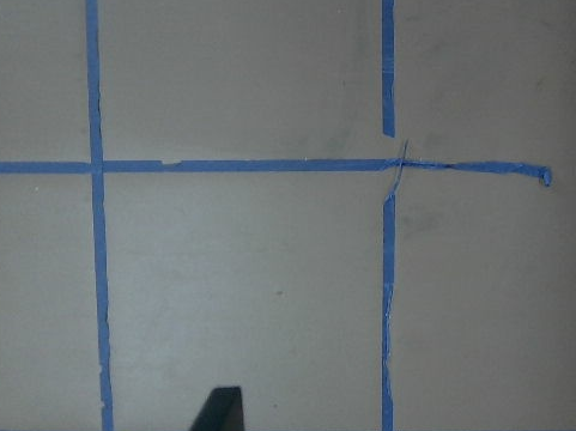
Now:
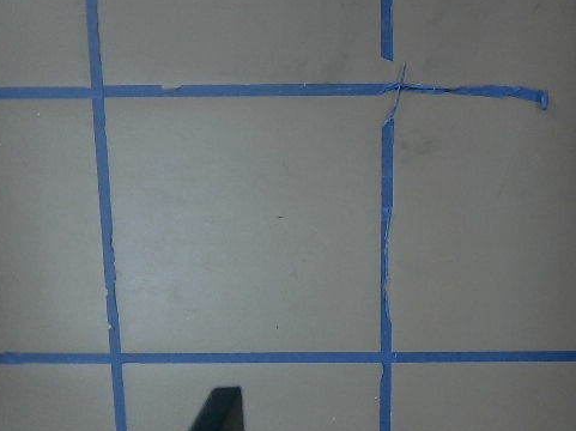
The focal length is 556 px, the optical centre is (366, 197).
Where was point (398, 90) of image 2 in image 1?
[399, 166]
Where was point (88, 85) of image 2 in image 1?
[87, 160]
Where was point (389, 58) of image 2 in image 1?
[391, 134]
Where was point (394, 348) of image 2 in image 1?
[396, 428]
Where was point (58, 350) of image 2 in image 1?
[49, 428]
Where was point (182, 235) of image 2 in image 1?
[179, 311]
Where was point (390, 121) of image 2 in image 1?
[392, 197]
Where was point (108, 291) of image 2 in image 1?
[102, 368]
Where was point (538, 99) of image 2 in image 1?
[540, 176]
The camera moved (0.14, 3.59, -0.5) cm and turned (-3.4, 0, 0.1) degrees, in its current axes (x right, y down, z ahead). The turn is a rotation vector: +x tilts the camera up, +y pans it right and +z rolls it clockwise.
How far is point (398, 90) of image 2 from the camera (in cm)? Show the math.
In image 1: (399, 166)
Lens distortion: small
With the camera's turn undone = (399, 166) rotated by (3.4, 0, -0.1) degrees = (399, 133)
Parallax in y = 133 - 90 = 43 px
Pixels from centre = 133 - 197 = -64 px
Depth = (focal length * move down - pixels from centre * move ahead) / parallax = (556 * 3.59 - (-64) * (-0.5)) / 43 = (1996.04 - 32) / 43 = 1964.04 / 43 = 45.7 cm
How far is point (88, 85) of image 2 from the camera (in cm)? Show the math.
In image 1: (87, 160)
Lens distortion: small
With the camera's turn undone = (87, 160) rotated by (3.4, 0, -0.1) degrees = (85, 127)
Parallax in y = 127 - 85 = 42 px
Pixels from centre = 127 - 197 = -70 px
Depth = (focal length * move down - pixels from centre * move ahead) / parallax = (556 * 3.59 - (-70) * (-0.5)) / 42 = (1996.04 - 35) / 42 = 1961.04 / 42 = 46.7 cm
